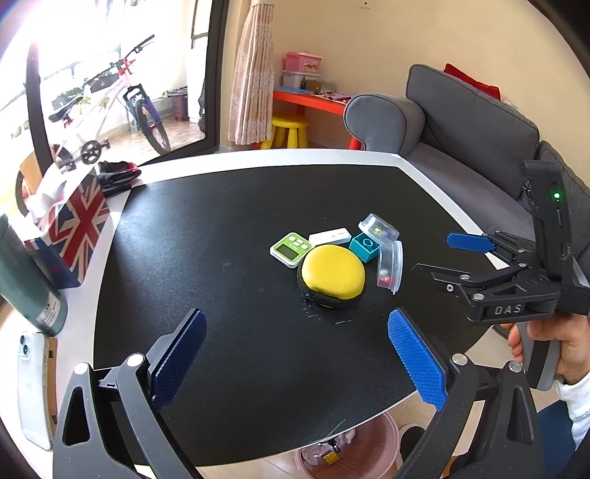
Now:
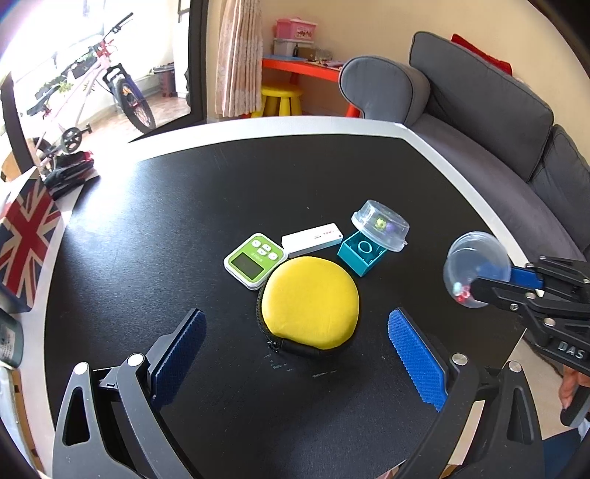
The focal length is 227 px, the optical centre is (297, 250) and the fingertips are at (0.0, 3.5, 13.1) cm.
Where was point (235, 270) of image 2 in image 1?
[279, 254]
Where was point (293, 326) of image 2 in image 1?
[324, 282]
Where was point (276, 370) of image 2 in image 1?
[310, 318]
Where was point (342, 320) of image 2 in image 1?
[354, 282]
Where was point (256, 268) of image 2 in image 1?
[293, 253]
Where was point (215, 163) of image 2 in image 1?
[244, 183]
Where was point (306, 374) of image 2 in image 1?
[331, 321]
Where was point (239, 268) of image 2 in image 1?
[282, 253]
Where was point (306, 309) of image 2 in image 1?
[331, 274]
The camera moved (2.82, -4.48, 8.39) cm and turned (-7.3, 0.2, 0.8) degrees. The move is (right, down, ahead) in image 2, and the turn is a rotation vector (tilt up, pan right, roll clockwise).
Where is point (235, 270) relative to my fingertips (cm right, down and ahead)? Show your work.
Match in image 1: (279, 254)
Lens distortion: small
With the camera's turn undone = (279, 254) rotated by (7.3, -0.2, -0.8) degrees = (278, 225)
Disparity in y = 225 − 270 = -45 px
Pixels from centre = 225 − 250 = -25 px
Depth = (focal length × move down − pixels from centre × move ahead) / disparity = (227 × (-4.48) − (-25) × 8.39) / (-45) = (-1016.96 − (-209.75)) / (-45) = -807.21 / (-45) = 17.9 cm
Right of the camera ≈ -5.1 cm
Down from the camera ≈ 1.6 cm
Offset = (right, down, depth) − fingertips = (-5.1, 1.6, 17.9) − (0.0, 3.5, 13.1) = (-5.1, -1.9, 4.8) cm
Would the fingertips close on that exact spot? no
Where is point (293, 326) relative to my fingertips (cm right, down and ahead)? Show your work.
Match in image 1: (324, 282)
Lens distortion: small
With the camera's turn undone = (324, 282) rotated by (7.3, -0.2, -0.8) degrees = (323, 252)
Disparity in y = 252 − 326 = -74 px
Pixels from centre = 252 − 250 = 2 px
Depth = (focal length × move down − pixels from centre × move ahead) / disparity = (227 × (-4.48) − 2 × 8.39) / (-74) = (-1016.96 − 16.78) / (-74) = -1033.74 / (-74) = 14.0 cm
Right of the camera ≈ -0.3 cm
Down from the camera ≈ 4.9 cm
Offset = (right, down, depth) − fingertips = (-0.3, 4.9, 14.0) − (0.0, 3.5, 13.1) = (-0.3, 1.4, 0.9) cm
Would the fingertips close on that exact spot? maybe
